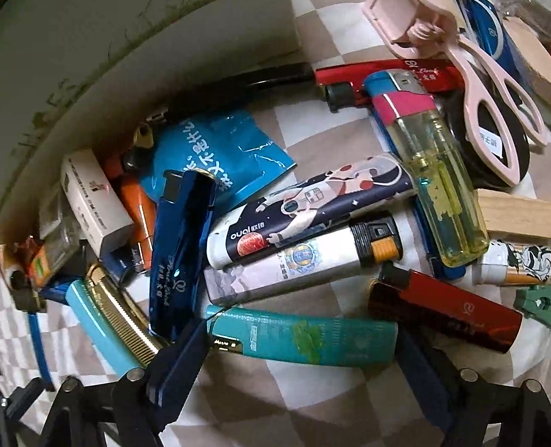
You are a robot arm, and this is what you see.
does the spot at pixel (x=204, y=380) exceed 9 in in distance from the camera No.
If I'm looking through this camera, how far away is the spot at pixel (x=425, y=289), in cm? 8.6
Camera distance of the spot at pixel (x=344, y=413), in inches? 3.7
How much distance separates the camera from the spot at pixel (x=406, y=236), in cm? 9.5
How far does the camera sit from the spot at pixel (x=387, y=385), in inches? 3.5
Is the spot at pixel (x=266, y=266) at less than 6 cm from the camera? No.
